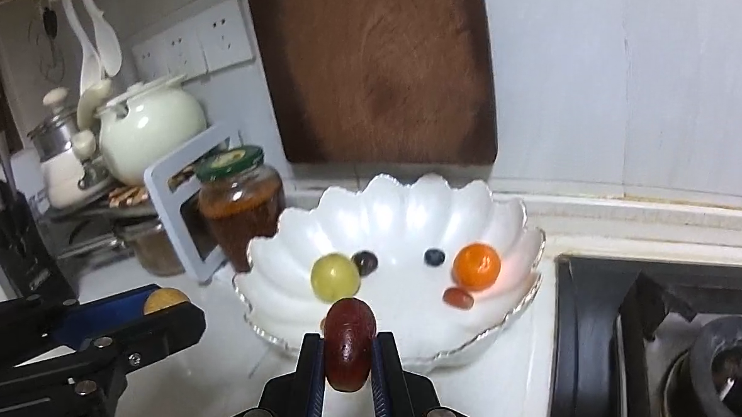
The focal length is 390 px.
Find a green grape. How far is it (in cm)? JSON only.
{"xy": [336, 273], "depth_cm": 36.6}
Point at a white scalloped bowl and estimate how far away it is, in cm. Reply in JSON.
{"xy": [392, 219], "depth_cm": 45.5}
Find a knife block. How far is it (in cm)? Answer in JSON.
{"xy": [14, 251], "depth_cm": 40.9}
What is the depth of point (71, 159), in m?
0.475
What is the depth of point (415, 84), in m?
0.371
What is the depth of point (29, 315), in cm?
12.1
